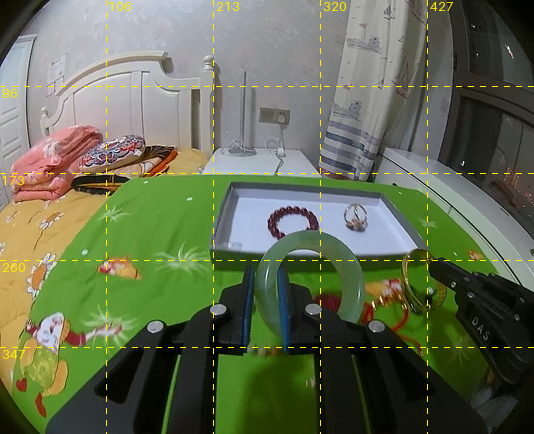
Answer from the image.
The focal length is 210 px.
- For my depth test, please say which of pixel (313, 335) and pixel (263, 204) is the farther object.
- Pixel (263, 204)
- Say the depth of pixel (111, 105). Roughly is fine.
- 86 centimetres
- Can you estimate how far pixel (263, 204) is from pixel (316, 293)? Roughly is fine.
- 18 centimetres
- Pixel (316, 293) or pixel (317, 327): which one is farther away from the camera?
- Pixel (316, 293)
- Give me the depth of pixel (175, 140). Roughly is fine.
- 108 centimetres
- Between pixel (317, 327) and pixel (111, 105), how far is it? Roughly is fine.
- 148 centimetres
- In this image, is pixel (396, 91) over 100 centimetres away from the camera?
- No
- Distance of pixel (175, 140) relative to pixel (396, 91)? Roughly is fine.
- 115 centimetres
